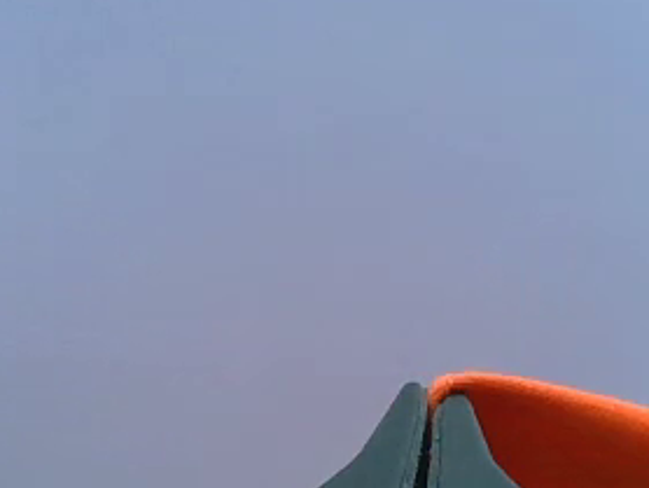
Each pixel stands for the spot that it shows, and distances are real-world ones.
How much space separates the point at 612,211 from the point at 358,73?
0.269 meters

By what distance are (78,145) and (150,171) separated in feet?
0.171

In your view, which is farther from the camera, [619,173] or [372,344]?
[619,173]

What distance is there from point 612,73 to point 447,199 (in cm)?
20.1

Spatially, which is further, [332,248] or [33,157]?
[332,248]

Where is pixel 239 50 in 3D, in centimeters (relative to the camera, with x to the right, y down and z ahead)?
(-6.2, -14.6, 72.2)

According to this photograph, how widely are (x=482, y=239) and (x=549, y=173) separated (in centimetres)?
8.8

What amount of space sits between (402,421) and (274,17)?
0.636m

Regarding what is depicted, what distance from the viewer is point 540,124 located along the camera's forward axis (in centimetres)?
79.3

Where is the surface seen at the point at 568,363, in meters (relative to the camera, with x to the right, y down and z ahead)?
(0.224, 0.109, 0.815)

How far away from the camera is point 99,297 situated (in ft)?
2.307

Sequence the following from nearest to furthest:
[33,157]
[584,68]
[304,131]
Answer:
1. [33,157]
2. [304,131]
3. [584,68]

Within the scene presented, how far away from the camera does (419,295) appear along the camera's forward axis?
2.519 ft

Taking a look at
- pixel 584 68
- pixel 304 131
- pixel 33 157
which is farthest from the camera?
pixel 584 68

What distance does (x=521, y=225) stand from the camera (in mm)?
793

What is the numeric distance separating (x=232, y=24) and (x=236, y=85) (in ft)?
0.148

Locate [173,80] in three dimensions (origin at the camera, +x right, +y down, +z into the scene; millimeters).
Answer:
(-108, -120, 711)

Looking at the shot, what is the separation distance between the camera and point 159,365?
71.6cm

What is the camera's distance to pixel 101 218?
2.302 ft

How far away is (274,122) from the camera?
0.731 metres

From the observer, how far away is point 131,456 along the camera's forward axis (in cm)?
71.5

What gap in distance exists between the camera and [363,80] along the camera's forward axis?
2.454ft
